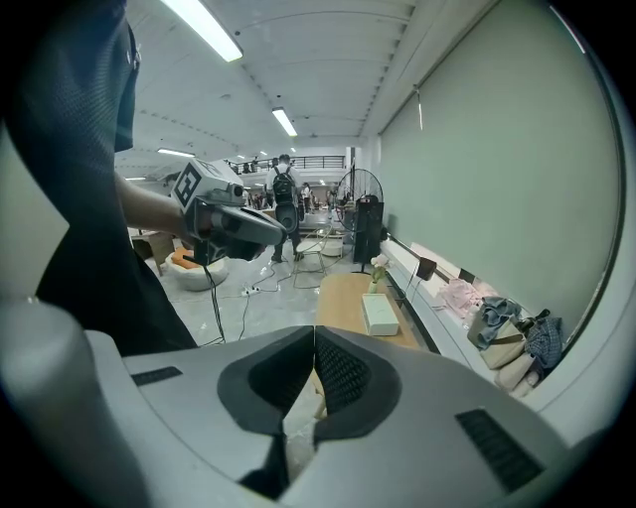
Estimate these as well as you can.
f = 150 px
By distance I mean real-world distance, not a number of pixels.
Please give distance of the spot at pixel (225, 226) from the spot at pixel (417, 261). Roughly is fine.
roughly 2.0m
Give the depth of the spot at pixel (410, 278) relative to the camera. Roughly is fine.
roughly 1.4m
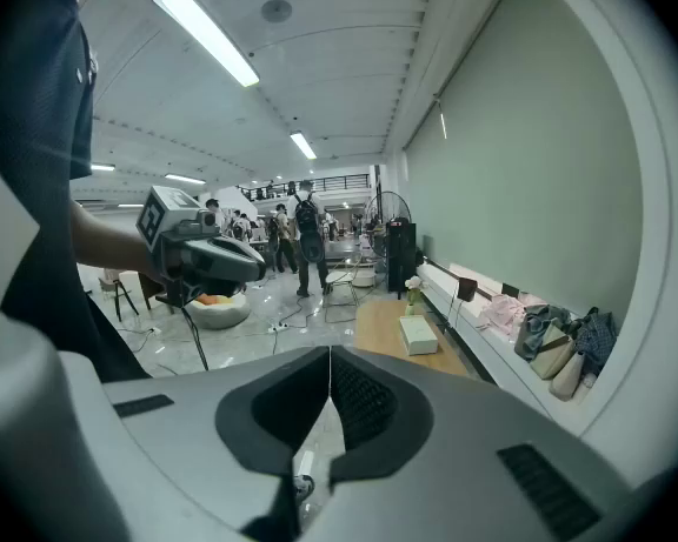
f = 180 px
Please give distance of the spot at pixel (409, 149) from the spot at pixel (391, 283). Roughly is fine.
roughly 2.5m
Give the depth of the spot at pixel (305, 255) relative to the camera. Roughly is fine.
roughly 2.5m
